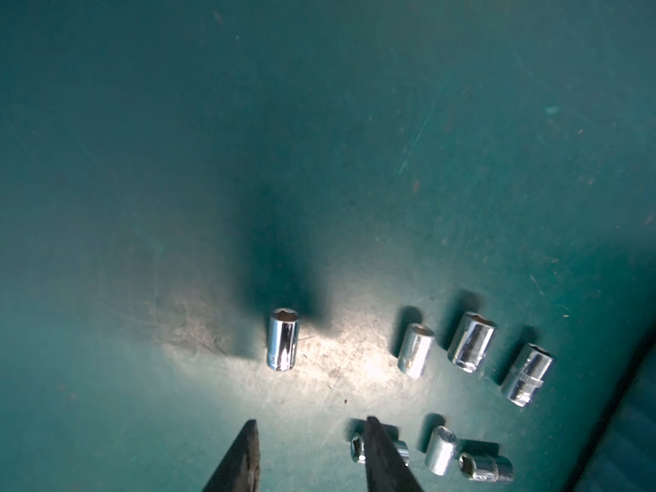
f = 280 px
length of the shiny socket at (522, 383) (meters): 0.027
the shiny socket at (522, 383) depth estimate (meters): 0.124
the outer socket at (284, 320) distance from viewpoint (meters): 0.101
